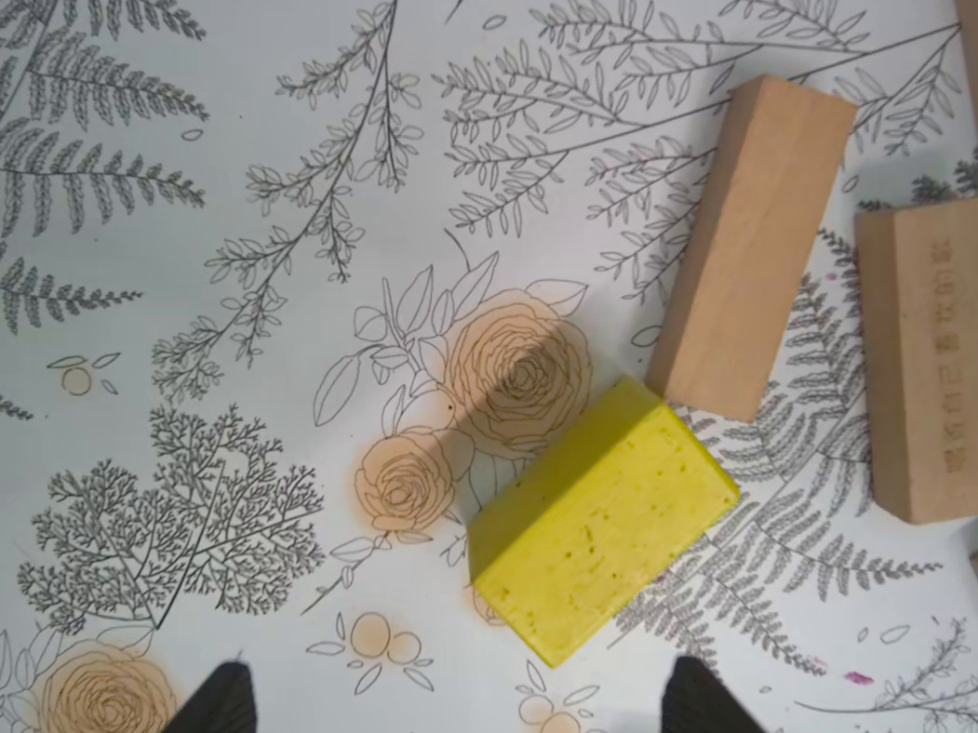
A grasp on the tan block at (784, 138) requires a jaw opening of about 27 millimetres.
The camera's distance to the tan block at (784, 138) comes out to 147 millimetres.
